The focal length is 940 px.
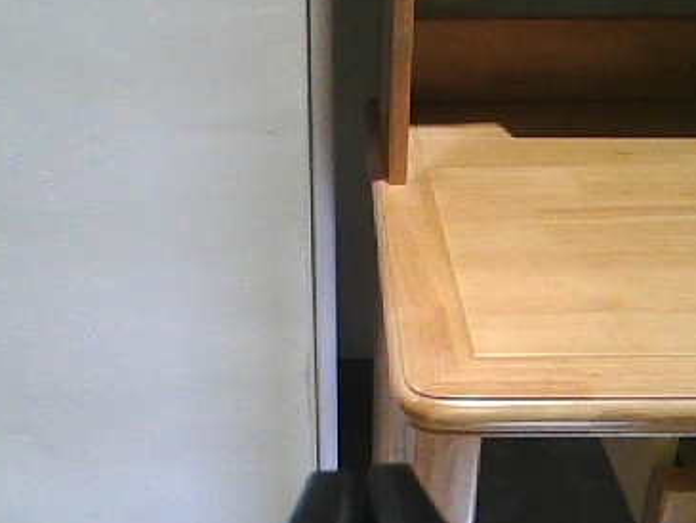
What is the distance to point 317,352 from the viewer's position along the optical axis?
32.18 inches

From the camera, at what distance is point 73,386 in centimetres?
82.6

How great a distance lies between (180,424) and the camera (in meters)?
0.84

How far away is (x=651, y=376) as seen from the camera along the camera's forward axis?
0.50 metres

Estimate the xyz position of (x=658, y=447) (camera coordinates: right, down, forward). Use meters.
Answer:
(0.173, 0.104, 0.525)

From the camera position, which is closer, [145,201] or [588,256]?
[588,256]

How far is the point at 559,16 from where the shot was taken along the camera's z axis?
91.1cm

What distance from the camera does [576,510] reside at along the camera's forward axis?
1.47 m

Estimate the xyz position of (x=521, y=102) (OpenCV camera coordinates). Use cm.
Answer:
(17.1, -15.7, 94.0)

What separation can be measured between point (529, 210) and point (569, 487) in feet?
3.09

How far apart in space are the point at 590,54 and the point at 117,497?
0.62 m

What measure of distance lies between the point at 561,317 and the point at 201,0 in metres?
0.34

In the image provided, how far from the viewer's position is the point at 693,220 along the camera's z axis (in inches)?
26.85

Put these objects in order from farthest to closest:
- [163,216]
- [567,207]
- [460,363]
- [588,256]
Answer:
[163,216] → [567,207] → [588,256] → [460,363]

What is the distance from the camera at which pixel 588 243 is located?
650 millimetres

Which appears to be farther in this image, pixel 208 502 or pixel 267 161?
pixel 208 502

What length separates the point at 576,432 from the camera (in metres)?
0.49

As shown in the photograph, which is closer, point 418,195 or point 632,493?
point 632,493

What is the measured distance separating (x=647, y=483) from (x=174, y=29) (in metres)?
0.44

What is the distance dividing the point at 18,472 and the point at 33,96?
35.8 centimetres

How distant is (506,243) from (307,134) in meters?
0.18

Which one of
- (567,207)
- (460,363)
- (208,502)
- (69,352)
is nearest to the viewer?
(460,363)

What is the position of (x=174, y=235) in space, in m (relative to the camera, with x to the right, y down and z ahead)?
(-0.140, -0.020, 0.764)
